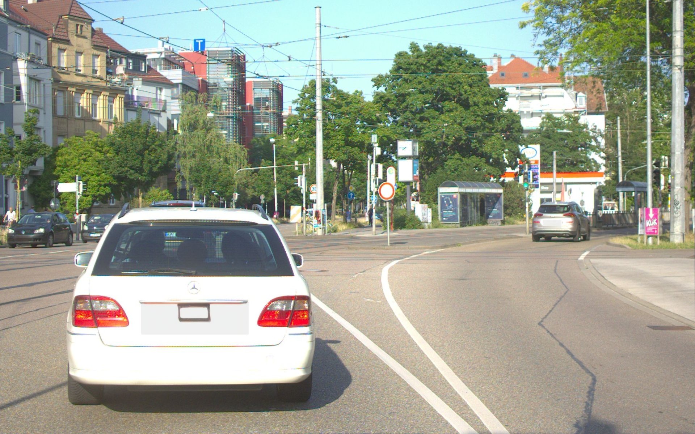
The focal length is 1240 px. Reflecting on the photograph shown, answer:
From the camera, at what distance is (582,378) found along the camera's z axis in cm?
1086

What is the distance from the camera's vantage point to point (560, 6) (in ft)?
154

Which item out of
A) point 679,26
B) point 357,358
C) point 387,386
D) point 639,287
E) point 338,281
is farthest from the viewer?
point 679,26

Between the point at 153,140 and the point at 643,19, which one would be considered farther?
the point at 153,140

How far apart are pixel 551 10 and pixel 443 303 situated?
30.8 m

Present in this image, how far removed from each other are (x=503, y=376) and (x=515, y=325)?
182 inches

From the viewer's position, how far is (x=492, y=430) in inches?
334

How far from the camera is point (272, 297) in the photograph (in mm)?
8020

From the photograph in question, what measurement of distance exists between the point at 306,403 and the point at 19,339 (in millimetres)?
5887

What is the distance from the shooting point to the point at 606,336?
572 inches

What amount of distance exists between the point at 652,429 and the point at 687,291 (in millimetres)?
12265

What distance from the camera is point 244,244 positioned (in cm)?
818

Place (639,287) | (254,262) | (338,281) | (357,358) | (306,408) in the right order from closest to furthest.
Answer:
(254,262)
(306,408)
(357,358)
(639,287)
(338,281)

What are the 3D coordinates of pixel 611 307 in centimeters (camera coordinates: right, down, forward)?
(393, 139, 1831)

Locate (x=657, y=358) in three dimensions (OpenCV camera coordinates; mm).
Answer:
(3087, 1441, 12277)

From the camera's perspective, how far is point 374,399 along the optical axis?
386 inches

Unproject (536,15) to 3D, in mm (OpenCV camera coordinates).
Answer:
(7609, -7785, 49193)

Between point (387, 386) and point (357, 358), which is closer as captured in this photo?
point (387, 386)

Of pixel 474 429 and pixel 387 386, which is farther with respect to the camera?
pixel 387 386

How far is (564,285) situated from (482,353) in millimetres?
10204

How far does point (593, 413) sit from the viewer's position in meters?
9.28

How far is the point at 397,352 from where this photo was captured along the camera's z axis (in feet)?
41.9

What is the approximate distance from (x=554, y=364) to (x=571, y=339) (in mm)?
2267
